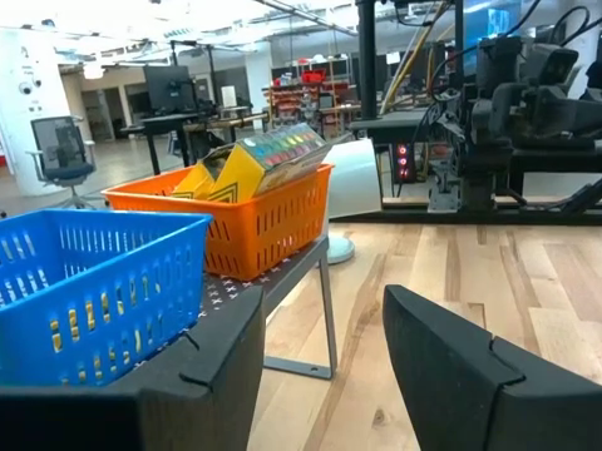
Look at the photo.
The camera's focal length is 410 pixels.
Operator: Please compare the spot at pixel [78, 159] and the spot at pixel [332, 399] and say which is nearer to the camera.
Robot: spot at pixel [332, 399]
Operator: Does the spot at pixel [464, 127] sit beyond the 0.36 meters mark from the camera?
Robot: yes
Operator: The spot at pixel [228, 416] and the spot at pixel [485, 305]: which one is nearer to the camera?
Robot: spot at pixel [228, 416]
Operator: Give me the range from the camera to the spot at pixel [44, 25]. In meters, please. Round it. Digits only.
Robot: 4.54
Operator: how far away is the spot at pixel [83, 108] from the camera in this shot
In meters, please. Round it. Digits only.
Robot: 4.92
Operator: Say how far the spot at pixel [44, 25] is from the spot at pixel [485, 305]. In meters, please. Round it. Digits only.
Robot: 5.67
